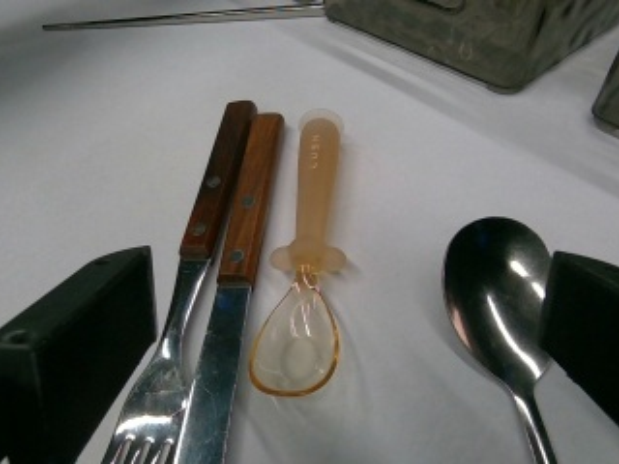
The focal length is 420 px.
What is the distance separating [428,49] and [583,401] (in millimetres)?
184

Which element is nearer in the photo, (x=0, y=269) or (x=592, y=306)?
(x=592, y=306)

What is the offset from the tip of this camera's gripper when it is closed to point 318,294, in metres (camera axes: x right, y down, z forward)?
(-0.004, 0.015, 0.031)

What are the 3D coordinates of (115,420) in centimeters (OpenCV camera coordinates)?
(-5.9, 5.8, 12.7)

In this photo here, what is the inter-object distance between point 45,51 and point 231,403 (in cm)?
33.1

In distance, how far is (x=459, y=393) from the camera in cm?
12.0

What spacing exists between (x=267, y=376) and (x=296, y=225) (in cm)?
5.8

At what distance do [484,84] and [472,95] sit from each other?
12mm

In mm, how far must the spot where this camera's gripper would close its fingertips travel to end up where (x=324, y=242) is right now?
41

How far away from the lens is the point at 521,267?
0.13m

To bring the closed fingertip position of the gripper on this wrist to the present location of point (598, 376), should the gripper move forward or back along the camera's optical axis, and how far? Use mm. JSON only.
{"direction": "back", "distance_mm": 38}

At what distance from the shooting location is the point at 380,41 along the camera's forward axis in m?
0.26

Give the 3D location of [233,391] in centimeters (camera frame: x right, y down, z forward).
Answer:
(-2.3, 4.8, 12.5)

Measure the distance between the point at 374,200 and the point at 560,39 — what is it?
12.5 cm

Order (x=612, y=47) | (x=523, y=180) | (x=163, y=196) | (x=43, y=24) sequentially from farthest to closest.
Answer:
1. (x=43, y=24)
2. (x=612, y=47)
3. (x=163, y=196)
4. (x=523, y=180)

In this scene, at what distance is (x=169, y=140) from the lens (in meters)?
0.22

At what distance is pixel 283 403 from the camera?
0.12m

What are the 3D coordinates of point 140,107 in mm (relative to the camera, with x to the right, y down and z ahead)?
(-101, -74, 248)

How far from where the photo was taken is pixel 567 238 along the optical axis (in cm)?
14.8

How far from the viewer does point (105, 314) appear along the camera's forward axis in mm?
69

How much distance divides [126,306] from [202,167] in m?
0.14

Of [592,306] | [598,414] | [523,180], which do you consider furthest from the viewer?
[523,180]

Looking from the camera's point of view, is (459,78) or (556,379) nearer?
(556,379)

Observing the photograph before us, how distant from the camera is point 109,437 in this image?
125 millimetres

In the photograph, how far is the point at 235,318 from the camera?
141 mm

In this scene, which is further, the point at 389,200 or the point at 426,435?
the point at 389,200

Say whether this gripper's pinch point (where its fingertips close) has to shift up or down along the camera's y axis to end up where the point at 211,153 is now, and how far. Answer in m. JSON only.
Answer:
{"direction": "up", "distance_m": 0.043}
